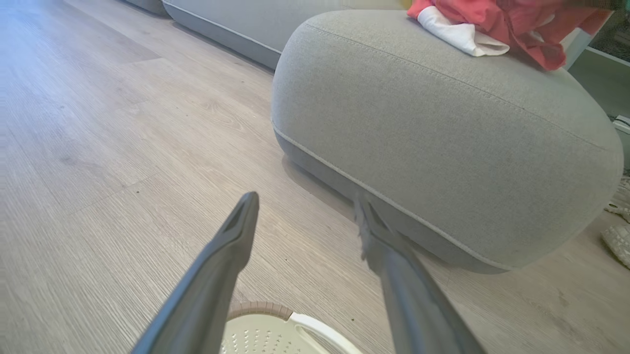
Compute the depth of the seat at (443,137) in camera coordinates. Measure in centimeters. 34.8 cm.
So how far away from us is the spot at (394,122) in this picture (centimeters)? 37.9 cm.
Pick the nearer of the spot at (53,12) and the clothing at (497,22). The clothing at (497,22).
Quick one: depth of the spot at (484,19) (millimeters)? 356 mm.
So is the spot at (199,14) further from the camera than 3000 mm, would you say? No.
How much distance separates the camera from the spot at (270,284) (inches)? 16.1 in.
